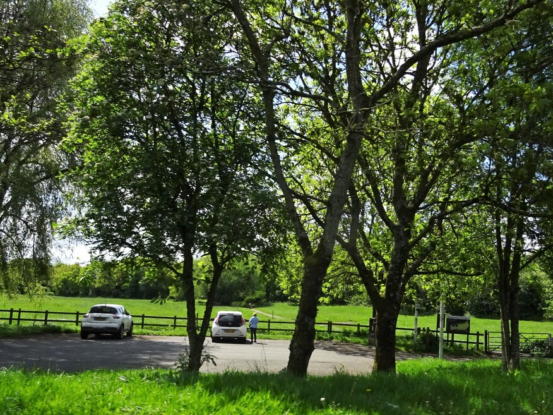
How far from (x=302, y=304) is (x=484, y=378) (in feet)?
10.1

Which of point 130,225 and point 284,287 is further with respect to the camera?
point 284,287

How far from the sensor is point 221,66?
338 inches

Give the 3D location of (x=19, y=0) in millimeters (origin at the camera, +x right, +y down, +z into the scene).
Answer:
(-8997, -7244, 18206)

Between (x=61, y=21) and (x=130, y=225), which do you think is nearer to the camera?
(x=130, y=225)

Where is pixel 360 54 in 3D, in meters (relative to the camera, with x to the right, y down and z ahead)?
(1.93, -3.52, 11.91)

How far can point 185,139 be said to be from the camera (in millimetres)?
9341

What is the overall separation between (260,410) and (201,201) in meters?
4.83

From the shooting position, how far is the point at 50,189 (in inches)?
868

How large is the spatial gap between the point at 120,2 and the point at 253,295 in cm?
781

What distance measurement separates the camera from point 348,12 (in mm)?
10093

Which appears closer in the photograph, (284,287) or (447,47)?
(447,47)

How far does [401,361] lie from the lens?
833 inches

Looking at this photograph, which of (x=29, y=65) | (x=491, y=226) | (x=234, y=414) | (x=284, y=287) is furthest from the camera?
(x=284, y=287)

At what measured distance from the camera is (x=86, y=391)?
17.5ft

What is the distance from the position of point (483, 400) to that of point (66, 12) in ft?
69.9

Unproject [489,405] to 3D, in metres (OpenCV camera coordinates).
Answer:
(2.38, 2.21, 5.75)

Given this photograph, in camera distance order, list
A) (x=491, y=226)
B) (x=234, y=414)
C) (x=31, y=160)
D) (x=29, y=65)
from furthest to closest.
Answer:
(x=31, y=160) → (x=29, y=65) → (x=491, y=226) → (x=234, y=414)

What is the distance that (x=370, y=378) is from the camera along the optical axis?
725 centimetres

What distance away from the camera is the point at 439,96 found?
13.0m

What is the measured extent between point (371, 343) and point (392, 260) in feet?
67.3

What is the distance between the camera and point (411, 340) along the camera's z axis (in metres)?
33.5

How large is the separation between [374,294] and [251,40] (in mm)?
7526
